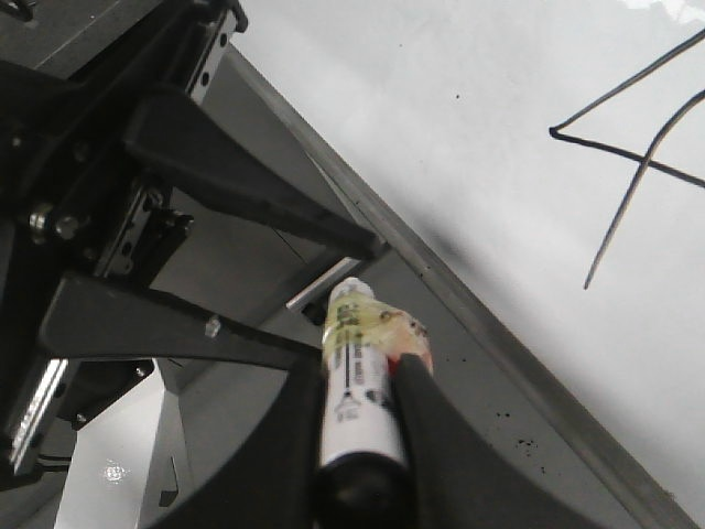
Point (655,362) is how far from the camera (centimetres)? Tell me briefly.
Estimated at 20.5 cm.
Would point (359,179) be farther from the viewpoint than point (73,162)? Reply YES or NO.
YES
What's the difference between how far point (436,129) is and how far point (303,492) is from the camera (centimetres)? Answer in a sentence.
Depth difference is 23.3 cm.
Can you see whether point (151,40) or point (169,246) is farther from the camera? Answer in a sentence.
The more distant is point (169,246).
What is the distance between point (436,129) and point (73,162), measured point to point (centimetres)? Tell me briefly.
About 20.3 cm, straight-line.
